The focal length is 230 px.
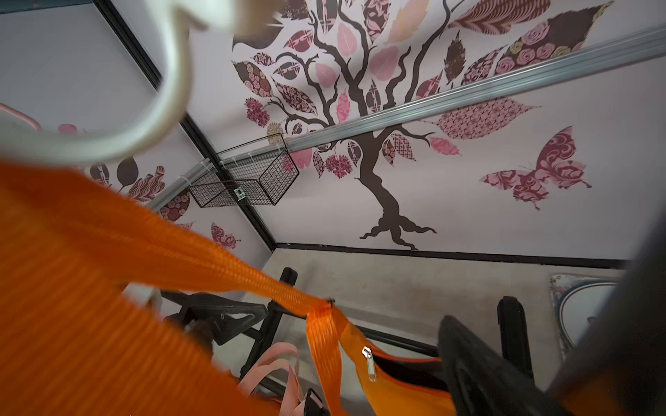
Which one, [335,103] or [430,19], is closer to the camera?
[430,19]

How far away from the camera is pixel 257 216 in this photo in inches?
40.11

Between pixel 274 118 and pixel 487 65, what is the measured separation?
1.695 feet

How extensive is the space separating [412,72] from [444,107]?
0.093 m

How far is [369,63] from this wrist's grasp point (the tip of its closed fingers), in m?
0.529

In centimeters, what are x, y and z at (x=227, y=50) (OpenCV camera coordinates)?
(-25.3, -36.3, 60.8)

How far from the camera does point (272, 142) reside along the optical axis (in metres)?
0.738

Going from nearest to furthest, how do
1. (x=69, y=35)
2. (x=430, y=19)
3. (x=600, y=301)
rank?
1. (x=430, y=19)
2. (x=600, y=301)
3. (x=69, y=35)

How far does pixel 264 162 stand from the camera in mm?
795

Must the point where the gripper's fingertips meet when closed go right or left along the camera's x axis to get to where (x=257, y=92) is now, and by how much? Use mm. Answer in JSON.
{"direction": "left", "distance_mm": 187}

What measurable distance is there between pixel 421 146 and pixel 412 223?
0.801 ft

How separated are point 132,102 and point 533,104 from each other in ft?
3.362

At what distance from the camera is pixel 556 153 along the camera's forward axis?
1.556ft

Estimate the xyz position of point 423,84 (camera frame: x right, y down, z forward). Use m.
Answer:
(0.207, -0.226, 0.488)

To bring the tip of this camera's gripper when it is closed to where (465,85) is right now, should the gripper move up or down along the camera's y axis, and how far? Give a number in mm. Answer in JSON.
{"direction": "up", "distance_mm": 262}

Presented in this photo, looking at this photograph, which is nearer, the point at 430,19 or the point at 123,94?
the point at 430,19

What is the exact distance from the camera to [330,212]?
0.832m

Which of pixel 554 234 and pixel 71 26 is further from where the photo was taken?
pixel 71 26

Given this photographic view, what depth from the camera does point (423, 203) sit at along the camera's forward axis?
664mm

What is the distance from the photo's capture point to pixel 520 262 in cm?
59.7

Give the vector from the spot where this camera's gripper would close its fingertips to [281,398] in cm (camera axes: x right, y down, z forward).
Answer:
(-10.3, 38.6, 45.2)

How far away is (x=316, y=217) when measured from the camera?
87.5 centimetres

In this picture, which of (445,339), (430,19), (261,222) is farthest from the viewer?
(261,222)

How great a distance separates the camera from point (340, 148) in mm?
664

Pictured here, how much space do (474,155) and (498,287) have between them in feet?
1.001

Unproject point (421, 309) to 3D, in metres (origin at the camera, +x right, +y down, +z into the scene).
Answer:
(0.250, 0.261, 0.598)

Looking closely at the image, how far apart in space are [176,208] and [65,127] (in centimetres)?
32.0
